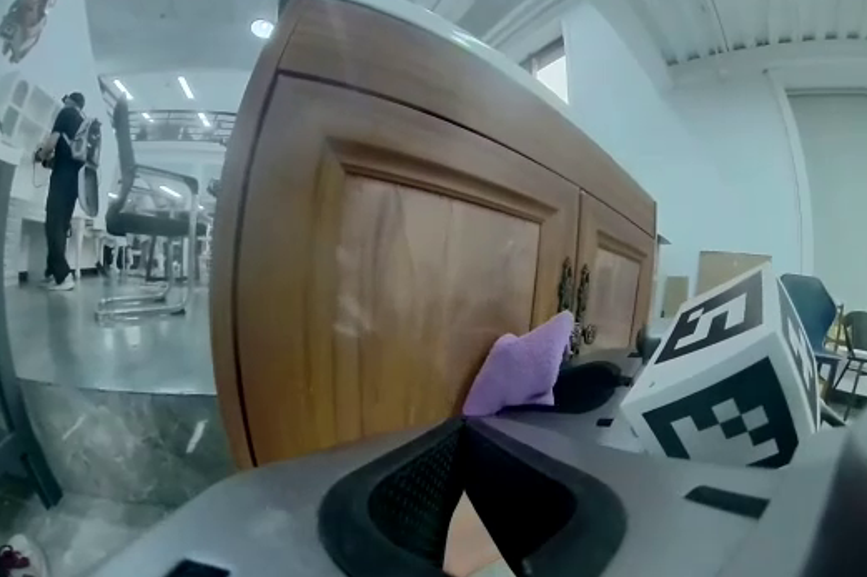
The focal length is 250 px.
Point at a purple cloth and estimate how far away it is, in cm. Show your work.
Pixel: (521, 366)
Opposite edges: (488, 355), (557, 374)
Size in the image = √((557 − 488)² + (374 − 355)²) = 72 px
True size ≈ 5.1 cm
Distance = focal length × true size ÷ size in the image = 250 × 5.1 ÷ 72 = 17.7 cm
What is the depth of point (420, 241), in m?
0.164
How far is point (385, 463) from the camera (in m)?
0.069
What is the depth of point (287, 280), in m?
0.117
